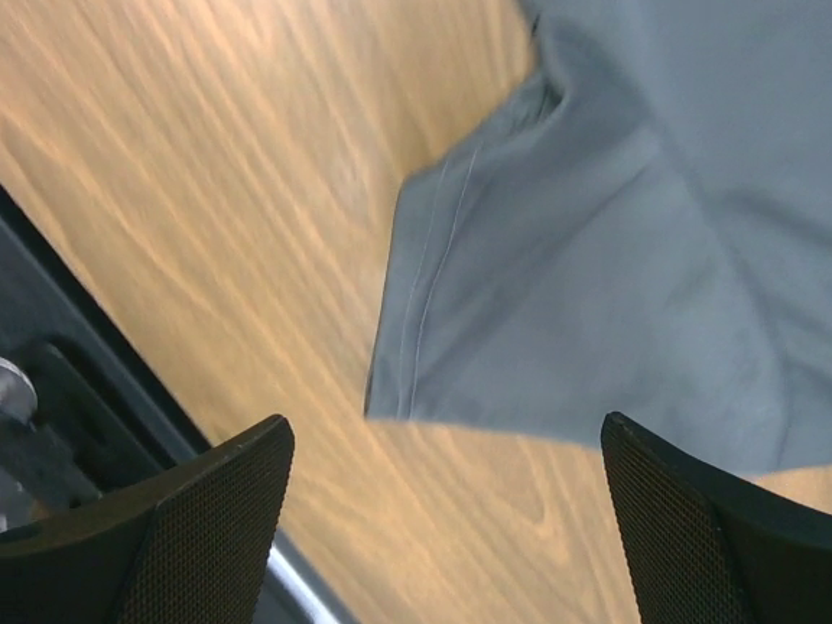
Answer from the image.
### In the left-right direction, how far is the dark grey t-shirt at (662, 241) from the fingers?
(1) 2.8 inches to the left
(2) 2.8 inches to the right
2

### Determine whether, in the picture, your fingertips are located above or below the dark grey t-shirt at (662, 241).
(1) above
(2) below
2

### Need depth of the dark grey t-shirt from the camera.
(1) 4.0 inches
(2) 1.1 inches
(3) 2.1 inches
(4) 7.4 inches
4

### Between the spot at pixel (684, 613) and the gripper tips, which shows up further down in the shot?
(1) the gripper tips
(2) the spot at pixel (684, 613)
2

